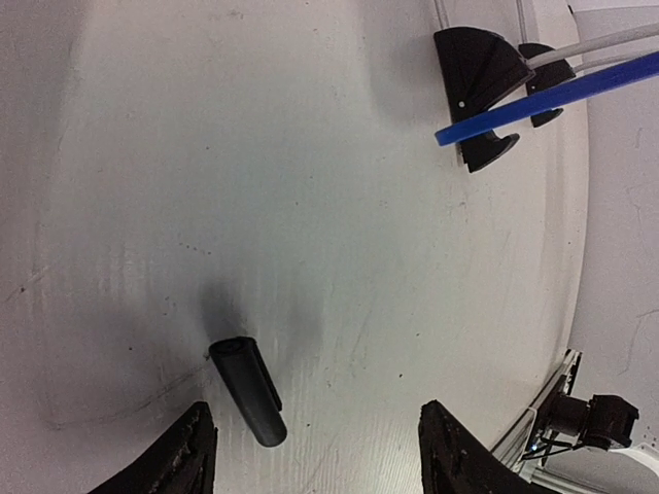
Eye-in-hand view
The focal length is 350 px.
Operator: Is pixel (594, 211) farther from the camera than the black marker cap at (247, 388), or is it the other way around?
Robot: Pixel (594, 211)
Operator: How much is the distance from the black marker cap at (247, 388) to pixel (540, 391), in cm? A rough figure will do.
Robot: 53 centimeters
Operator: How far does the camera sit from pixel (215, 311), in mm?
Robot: 96 millimeters
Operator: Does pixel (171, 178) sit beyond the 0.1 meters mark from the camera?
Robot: No
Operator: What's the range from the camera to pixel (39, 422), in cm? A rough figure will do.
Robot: 6 centimeters
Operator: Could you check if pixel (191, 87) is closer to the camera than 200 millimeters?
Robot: Yes
